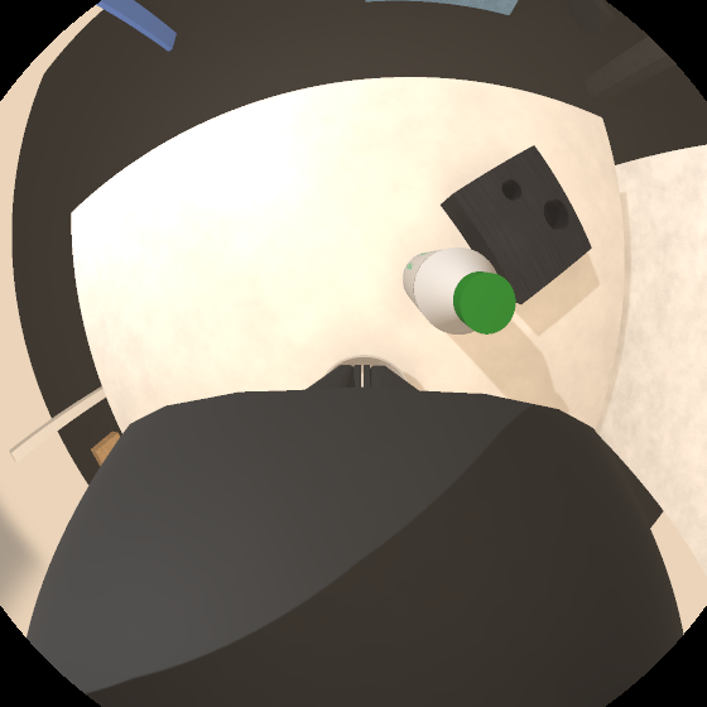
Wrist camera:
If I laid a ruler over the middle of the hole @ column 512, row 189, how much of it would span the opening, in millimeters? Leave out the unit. 21
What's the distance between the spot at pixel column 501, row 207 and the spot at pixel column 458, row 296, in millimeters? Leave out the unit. 147
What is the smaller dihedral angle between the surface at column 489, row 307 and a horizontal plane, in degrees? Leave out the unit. 0
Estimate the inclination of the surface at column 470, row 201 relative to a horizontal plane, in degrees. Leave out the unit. 0
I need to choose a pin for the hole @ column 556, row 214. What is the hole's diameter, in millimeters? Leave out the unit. 32
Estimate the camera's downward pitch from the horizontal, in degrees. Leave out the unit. 70
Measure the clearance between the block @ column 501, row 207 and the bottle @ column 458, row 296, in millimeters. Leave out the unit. 28
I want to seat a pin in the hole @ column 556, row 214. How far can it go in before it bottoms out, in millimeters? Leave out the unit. 33
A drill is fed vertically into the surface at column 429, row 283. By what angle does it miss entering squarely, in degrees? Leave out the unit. 64
